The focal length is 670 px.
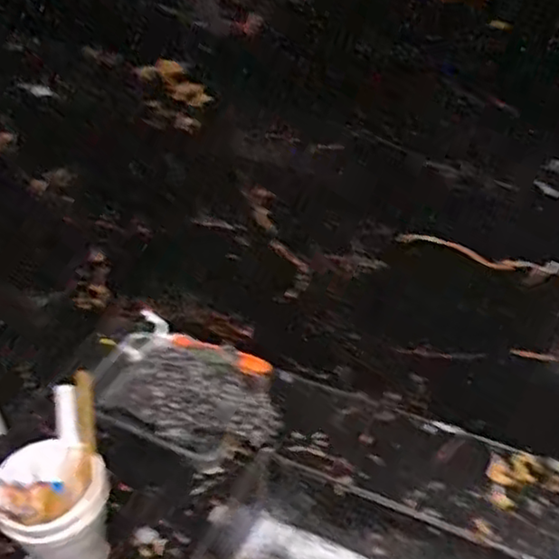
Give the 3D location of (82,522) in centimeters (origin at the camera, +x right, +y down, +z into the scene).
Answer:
(-14.5, 17.9, 48.9)

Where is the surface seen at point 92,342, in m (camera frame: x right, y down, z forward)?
(-0.206, 0.069, 0.734)

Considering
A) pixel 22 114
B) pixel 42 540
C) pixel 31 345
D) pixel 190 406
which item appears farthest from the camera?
pixel 31 345

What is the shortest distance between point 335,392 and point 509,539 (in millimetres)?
201

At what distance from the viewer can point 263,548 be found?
67.4 centimetres

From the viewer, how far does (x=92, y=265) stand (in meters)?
0.743

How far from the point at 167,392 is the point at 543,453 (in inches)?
13.81

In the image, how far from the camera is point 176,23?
611 millimetres

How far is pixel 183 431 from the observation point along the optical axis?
2.038 feet

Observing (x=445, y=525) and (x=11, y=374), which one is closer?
(x=445, y=525)

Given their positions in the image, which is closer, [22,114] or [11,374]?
[22,114]

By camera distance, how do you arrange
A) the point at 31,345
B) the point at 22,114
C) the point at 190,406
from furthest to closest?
1. the point at 31,345
2. the point at 190,406
3. the point at 22,114

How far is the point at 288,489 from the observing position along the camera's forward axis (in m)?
0.666

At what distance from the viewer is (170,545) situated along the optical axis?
569 millimetres

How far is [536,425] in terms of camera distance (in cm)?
62.1

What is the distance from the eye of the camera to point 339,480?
1.992ft

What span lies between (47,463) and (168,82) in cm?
32.5

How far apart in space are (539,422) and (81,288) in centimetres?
48.8

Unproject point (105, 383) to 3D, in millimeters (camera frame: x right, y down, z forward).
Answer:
(-181, 109, 693)

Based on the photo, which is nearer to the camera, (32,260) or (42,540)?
(42,540)

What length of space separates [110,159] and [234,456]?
0.323 m

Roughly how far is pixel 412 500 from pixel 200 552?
195 millimetres

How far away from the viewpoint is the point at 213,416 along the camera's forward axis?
0.628 metres
